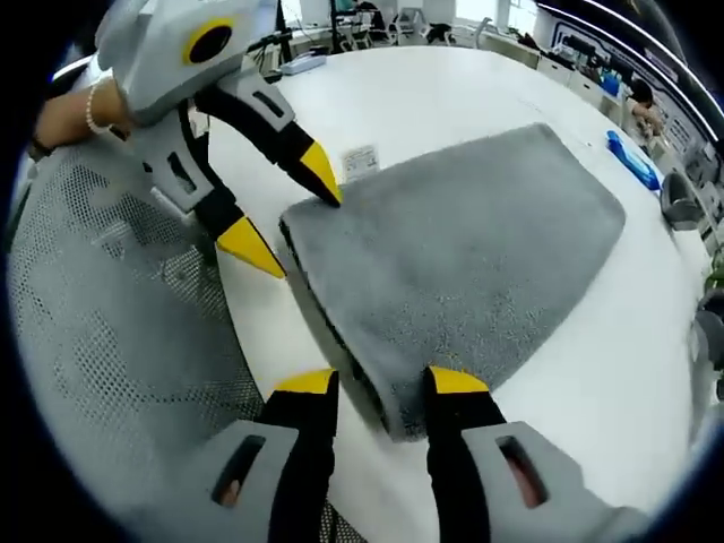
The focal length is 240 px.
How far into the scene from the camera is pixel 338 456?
106 millimetres

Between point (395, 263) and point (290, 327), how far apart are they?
81 millimetres

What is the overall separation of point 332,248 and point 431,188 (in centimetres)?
9.3

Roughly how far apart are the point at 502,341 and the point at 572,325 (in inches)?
3.02

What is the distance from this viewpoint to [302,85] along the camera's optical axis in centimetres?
36.4

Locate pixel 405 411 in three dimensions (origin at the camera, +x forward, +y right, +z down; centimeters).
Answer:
(10.6, 1.6, 7.6)

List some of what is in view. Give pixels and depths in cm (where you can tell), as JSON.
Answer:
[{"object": "small white label", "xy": [360, 162]}, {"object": "towel", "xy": [464, 249], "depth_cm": 15.9}]

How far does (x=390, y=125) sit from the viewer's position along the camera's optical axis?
25.6cm

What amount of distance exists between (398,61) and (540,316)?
62.9 centimetres

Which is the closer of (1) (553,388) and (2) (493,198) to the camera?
(1) (553,388)

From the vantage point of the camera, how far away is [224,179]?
0.226m

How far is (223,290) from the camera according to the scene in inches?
6.45

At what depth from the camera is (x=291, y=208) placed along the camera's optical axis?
174 mm

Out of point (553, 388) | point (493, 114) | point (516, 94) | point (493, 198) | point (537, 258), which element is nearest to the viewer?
point (553, 388)

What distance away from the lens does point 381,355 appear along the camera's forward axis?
0.409ft

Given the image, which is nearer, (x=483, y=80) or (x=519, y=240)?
(x=519, y=240)

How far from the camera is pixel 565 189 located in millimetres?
192

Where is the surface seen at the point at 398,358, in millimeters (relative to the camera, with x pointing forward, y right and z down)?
(124, 13, 52)
